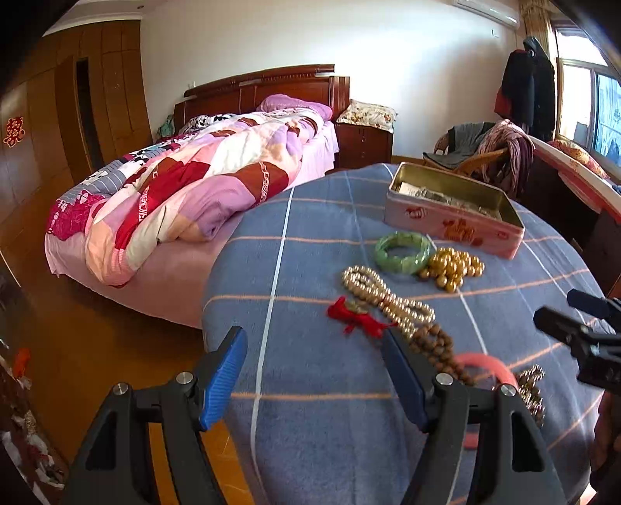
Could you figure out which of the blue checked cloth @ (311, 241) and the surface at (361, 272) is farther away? The blue checked cloth @ (311, 241).
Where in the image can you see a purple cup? Not found.
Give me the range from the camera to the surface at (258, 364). 15.5 cm.
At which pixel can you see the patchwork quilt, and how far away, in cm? (186, 187), 54.5 cm
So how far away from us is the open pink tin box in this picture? 24.9 cm.
